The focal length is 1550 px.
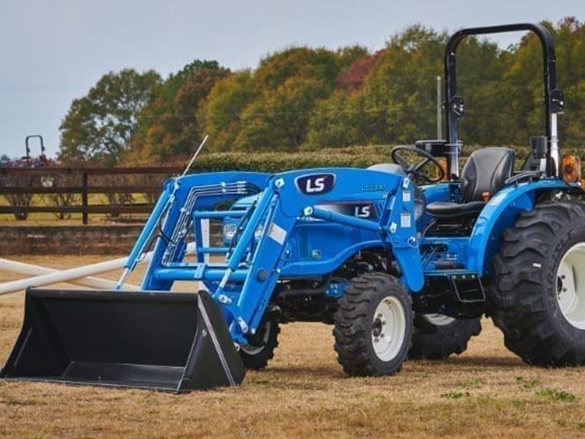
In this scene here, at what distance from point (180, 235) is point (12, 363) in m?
1.55

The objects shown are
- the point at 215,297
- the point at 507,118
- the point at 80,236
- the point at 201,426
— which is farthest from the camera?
the point at 507,118

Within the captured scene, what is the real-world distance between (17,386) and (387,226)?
9.72 ft

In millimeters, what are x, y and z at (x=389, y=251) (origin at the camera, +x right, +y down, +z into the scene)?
(736, 245, 11694)

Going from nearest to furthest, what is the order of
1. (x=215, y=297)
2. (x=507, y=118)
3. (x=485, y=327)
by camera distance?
1. (x=215, y=297)
2. (x=485, y=327)
3. (x=507, y=118)

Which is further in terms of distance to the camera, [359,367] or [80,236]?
[80,236]

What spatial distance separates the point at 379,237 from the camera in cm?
1159

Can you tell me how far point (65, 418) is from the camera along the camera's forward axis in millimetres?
9144

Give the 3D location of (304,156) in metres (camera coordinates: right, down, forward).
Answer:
(0.25, -1.33, 32.57)

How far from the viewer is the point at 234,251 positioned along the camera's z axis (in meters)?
10.8

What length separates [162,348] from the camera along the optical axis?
10.8m

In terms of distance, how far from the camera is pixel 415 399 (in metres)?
9.85

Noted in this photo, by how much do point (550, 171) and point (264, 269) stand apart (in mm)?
3082

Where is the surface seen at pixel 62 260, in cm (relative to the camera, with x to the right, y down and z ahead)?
(-412, 74, 2778)

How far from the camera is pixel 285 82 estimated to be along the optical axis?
3036 inches

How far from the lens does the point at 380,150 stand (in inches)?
1456

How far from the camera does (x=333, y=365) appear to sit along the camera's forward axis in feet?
41.6

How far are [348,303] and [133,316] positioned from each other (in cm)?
151

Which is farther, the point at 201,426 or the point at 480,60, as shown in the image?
the point at 480,60

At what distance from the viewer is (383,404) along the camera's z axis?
31.4 feet

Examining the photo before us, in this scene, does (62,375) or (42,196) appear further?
(42,196)

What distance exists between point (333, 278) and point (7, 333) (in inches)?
214

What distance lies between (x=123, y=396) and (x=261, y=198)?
68.3 inches
